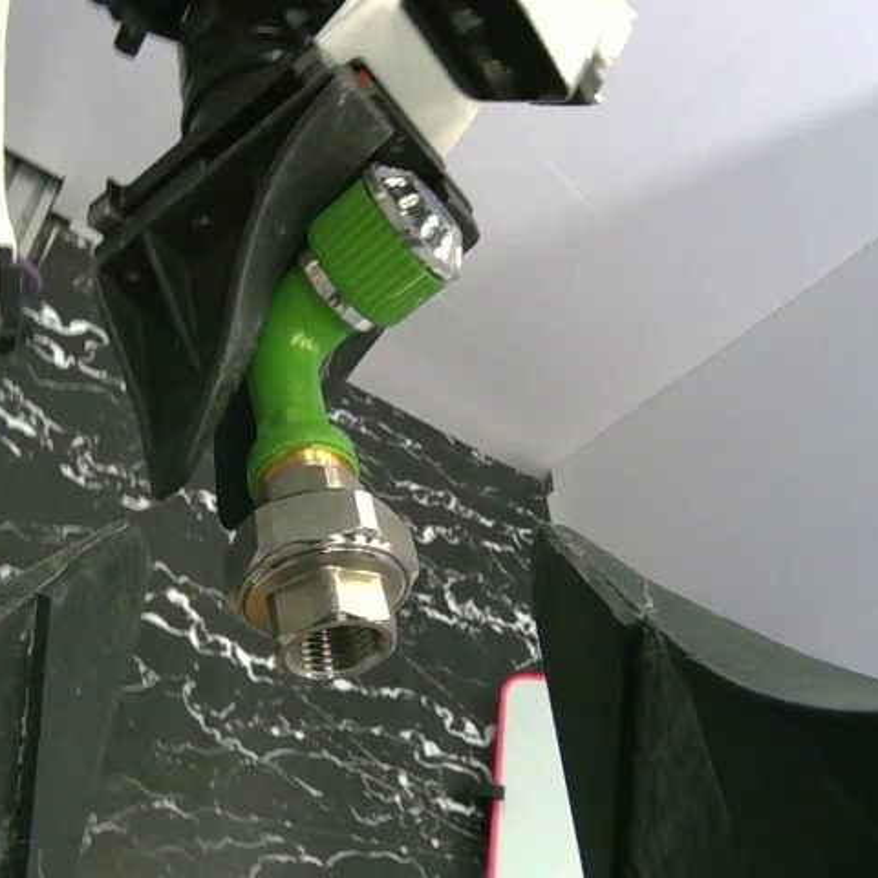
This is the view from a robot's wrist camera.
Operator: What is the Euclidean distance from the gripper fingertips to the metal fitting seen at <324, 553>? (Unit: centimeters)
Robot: 1.2 centimeters
